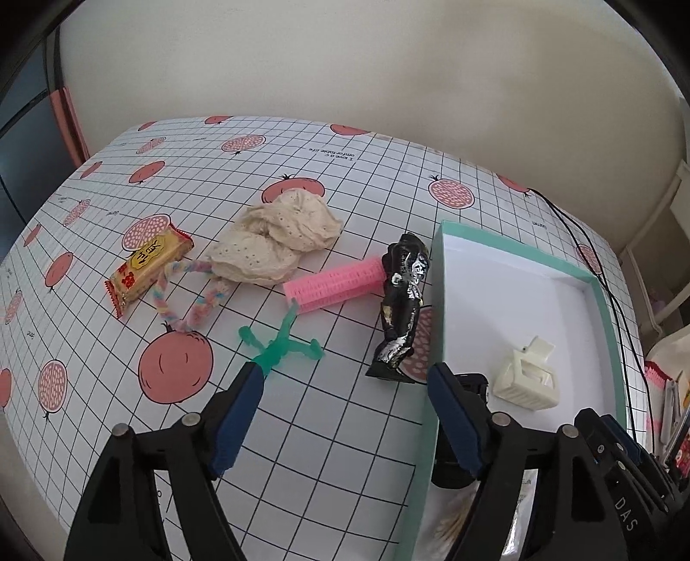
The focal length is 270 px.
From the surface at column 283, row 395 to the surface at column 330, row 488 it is 0.072 m.
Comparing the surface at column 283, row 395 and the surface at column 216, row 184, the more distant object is the surface at column 216, row 184.
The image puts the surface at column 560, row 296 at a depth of 0.229 m.
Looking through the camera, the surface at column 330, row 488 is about 0.137 m away.
